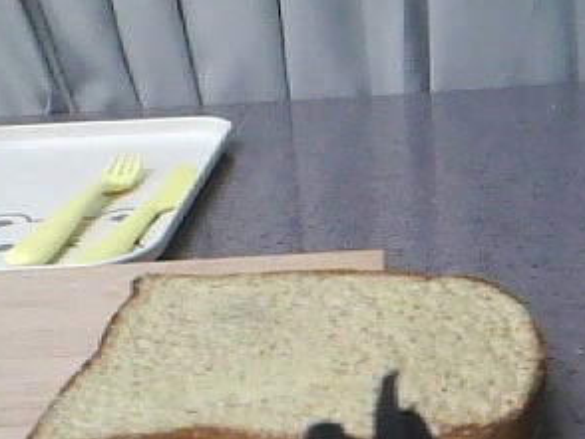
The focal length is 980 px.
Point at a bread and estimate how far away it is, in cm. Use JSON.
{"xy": [211, 372], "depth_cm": 29.2}
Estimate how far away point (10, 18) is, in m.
0.753
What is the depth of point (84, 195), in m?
0.537
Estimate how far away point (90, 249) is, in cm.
46.7
